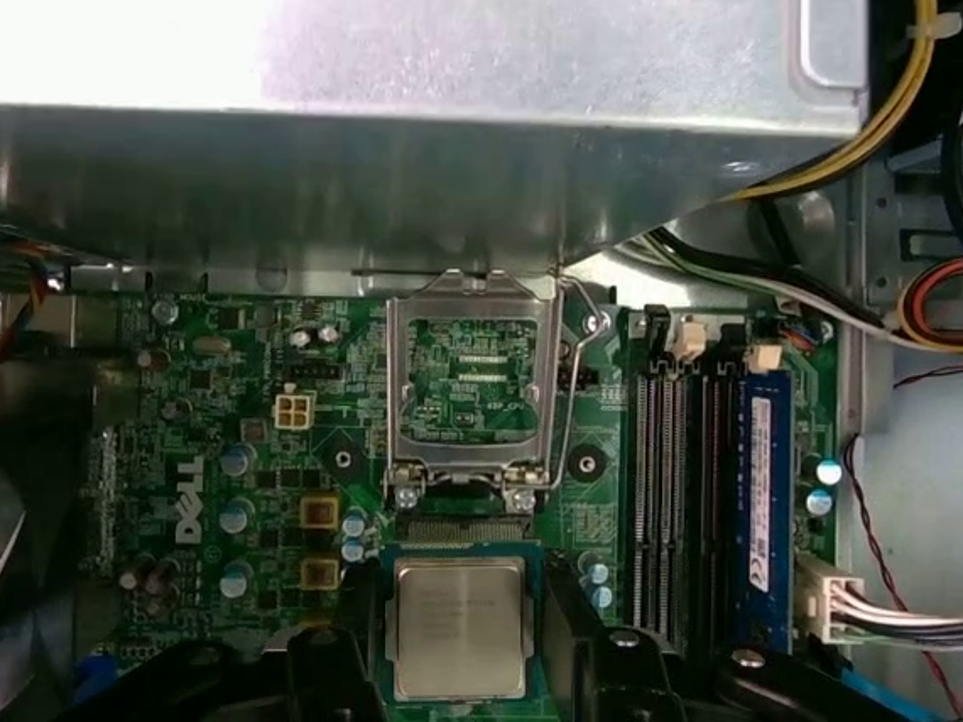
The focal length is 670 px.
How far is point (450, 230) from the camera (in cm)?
13.2
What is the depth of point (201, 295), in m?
0.206
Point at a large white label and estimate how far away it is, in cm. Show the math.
Location: (762, 408)
Edges: (760, 398), (760, 589)
Size in pixels = 589 − 398 = 191 px
True size ≈ 5.3 cm
Distance = focal length × true size ÷ size in pixels = 670 × 5.3 ÷ 191 = 18.6 cm
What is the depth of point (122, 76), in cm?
6.5
